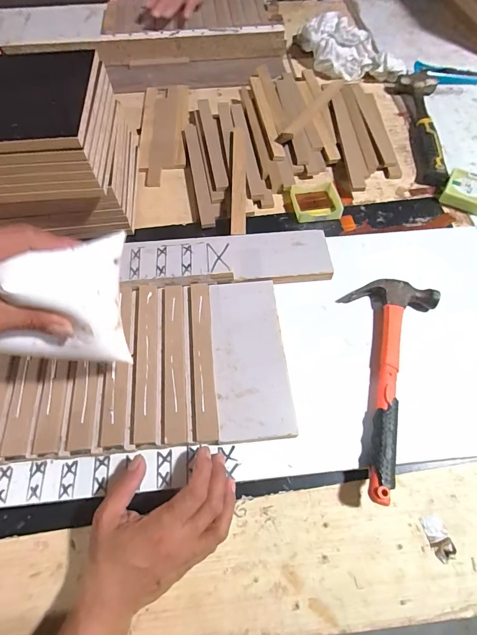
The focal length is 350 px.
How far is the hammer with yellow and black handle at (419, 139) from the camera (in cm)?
62.9
